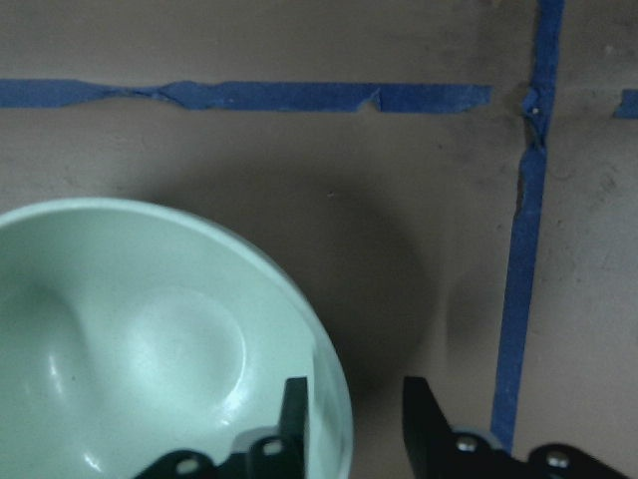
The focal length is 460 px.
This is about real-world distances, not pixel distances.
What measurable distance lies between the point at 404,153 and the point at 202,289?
89 mm

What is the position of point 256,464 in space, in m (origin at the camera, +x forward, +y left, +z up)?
(0.107, 0.016, -0.053)

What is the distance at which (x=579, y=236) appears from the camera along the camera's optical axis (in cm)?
17.2

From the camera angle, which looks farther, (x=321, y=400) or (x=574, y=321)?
(x=574, y=321)

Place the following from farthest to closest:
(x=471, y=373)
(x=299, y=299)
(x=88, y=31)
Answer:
1. (x=471, y=373)
2. (x=88, y=31)
3. (x=299, y=299)

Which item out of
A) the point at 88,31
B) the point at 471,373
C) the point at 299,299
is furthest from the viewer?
the point at 471,373

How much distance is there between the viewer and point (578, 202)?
16.9 centimetres

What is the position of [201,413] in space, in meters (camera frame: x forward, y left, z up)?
(0.179, 0.048, -0.069)

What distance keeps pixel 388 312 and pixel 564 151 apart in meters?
0.09

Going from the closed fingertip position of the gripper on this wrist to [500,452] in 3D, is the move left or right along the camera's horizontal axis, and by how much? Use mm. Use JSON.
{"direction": "right", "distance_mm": 32}

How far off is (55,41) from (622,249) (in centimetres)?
22.0

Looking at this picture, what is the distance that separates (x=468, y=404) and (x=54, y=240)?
0.16m

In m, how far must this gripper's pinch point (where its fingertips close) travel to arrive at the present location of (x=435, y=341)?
0.04

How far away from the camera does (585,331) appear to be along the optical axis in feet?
0.59

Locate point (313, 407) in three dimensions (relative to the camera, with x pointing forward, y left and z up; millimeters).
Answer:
(154, 4, -57)

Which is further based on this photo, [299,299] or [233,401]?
[233,401]

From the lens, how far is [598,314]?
0.584 feet

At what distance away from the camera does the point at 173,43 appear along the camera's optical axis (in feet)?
0.53

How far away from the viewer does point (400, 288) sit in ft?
0.58

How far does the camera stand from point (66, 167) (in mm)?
170

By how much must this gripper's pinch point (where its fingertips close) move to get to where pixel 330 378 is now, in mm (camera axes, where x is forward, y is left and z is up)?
(-22, 9, 17)

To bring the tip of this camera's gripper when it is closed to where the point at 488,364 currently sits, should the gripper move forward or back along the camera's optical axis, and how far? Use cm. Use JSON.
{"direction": "forward", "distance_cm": 2.3}

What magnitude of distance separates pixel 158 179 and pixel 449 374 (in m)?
0.14

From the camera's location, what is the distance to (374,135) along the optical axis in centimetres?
16.6

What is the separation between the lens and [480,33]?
158 mm

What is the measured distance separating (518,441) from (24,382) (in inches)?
7.50
